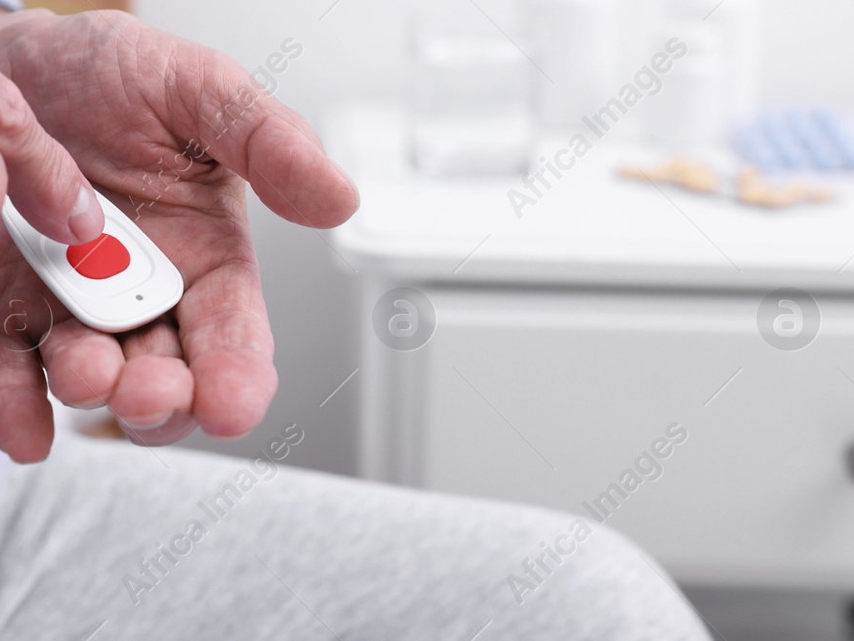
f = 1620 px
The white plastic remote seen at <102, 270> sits 0.454 meters from the camera.
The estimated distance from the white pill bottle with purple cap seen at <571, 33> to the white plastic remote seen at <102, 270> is 0.464 meters.
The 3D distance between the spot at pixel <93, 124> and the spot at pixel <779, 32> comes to 0.568 meters.
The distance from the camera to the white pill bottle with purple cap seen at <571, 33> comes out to 0.853 meters.
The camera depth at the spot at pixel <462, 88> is 0.842 meters.
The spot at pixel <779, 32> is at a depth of 0.932 meters.
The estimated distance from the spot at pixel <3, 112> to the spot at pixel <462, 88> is 0.488 meters.
